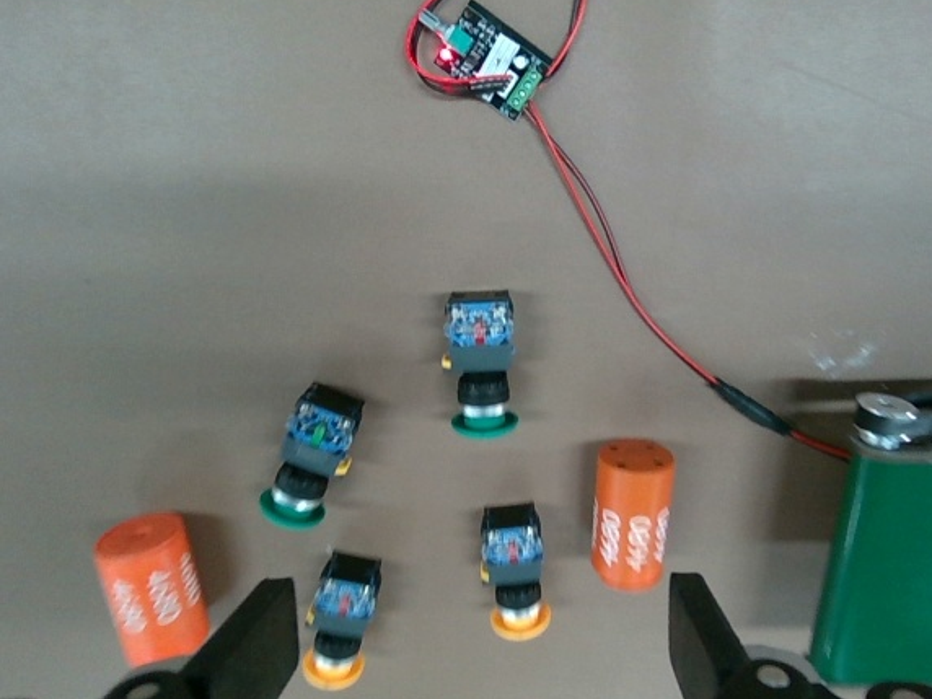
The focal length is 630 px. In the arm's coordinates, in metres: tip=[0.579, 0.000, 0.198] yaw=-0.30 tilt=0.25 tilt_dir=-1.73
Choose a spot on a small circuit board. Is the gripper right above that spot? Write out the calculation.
Small circuit board: at (483, 46)
Where the gripper would land: (493, 353)
Error right in the picture ≈ 0.000 m
Error up in the picture ≈ 0.151 m
Picture right, in the arm's axes = (cos(yaw), sin(yaw)) = (cos(-0.30), sin(-0.30)) = (0.955, -0.296)
Picture up, in the arm's axes = (-sin(yaw), cos(yaw)) = (0.296, 0.955)
Move = error right · picture right + error up · picture up = 0.000 · (0.955, -0.296) + 0.151 · (0.296, 0.955) = (0.045, 0.144) m
Goal = tip + move = (0.579, 0.000) + (0.045, 0.144) = (0.624, 0.144) m
Distance to move = √(0.045² + 0.144²) = 0.151 m
Lined up (within 0.02 m)? 0.151 ≥ 0.02, so no
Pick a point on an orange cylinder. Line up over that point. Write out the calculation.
Orange cylinder: at (142, 556)
Where the gripper would land: (493, 353)
Error right in the picture ≈ -0.203 m
Error up in the picture ≈ -0.111 m
Picture right, in the arm's axes = (cos(yaw), sin(yaw)) = (cos(-0.30), sin(-0.30)) = (0.955, -0.296)
Picture up, in the arm's axes = (-sin(yaw), cos(yaw)) = (0.296, 0.955)
Move = error right · picture right + error up · picture up = -0.203 · (0.955, -0.296) + (-0.111) · (0.296, 0.955) = (-0.227, -0.046) m
Goal = tip + move = (0.579, 0.000) + (-0.227, -0.046) = (0.352, -0.046) m
Distance to move = √((-0.227)² + (-0.046)²) = 0.232 m
Lined up already (within 0.02 m)? 0.232 ≥ 0.02, so no
